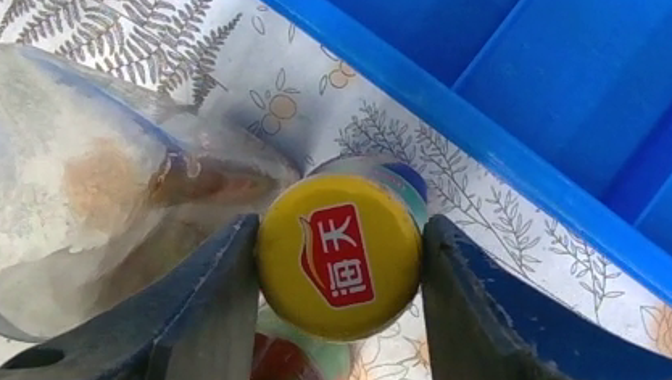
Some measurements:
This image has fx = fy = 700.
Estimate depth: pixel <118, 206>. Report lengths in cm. 14.1 cm from the camera.
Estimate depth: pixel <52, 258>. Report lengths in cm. 13.2 cm from the camera.
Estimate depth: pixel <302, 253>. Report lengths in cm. 13.3 cm from the camera.
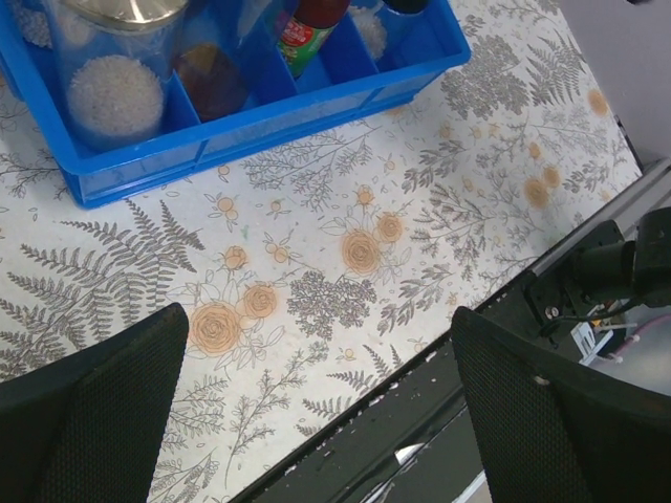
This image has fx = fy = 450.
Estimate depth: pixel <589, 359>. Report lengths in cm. 51.9 cm from the camera.
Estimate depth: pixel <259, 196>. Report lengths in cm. 37.9 cm from the camera.
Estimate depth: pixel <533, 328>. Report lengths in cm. 48.8 cm from the camera.
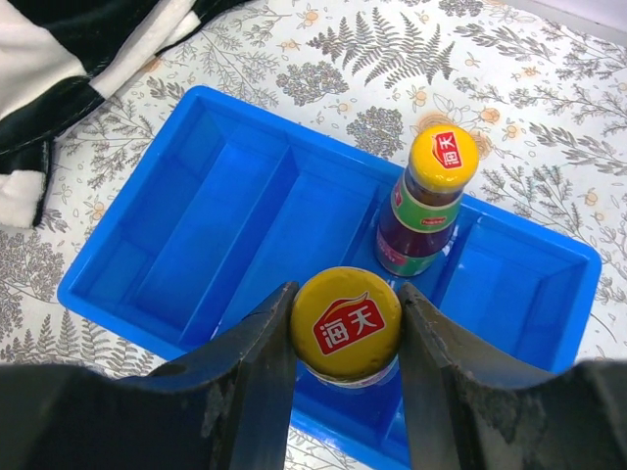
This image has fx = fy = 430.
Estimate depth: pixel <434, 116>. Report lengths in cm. 42.2 cm from the camera.
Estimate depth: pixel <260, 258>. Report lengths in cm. 39.1 cm from the camera.
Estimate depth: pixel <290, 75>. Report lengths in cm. 45.1 cm from the camera.
